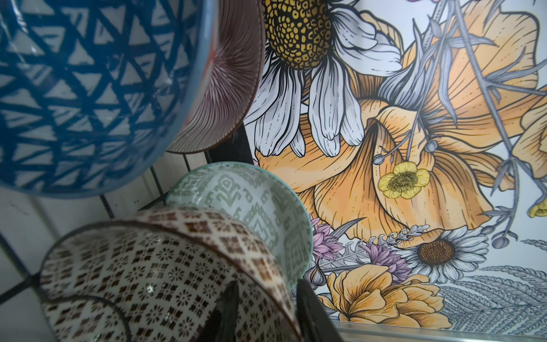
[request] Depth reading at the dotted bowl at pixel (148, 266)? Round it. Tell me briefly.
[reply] 12 cm from the camera.
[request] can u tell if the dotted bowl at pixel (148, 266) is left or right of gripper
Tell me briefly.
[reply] From what I can see, left.
